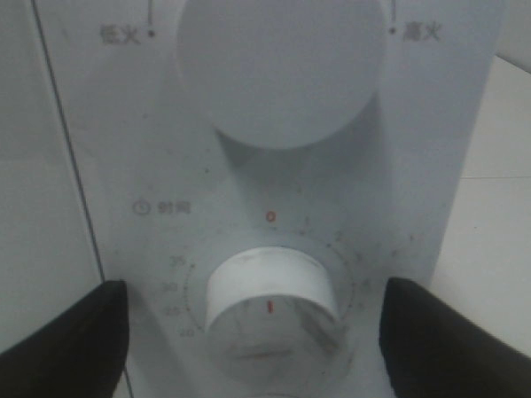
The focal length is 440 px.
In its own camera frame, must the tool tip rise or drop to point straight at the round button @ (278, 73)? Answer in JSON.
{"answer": "up"}
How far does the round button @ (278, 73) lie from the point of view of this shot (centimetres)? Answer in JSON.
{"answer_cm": 8}
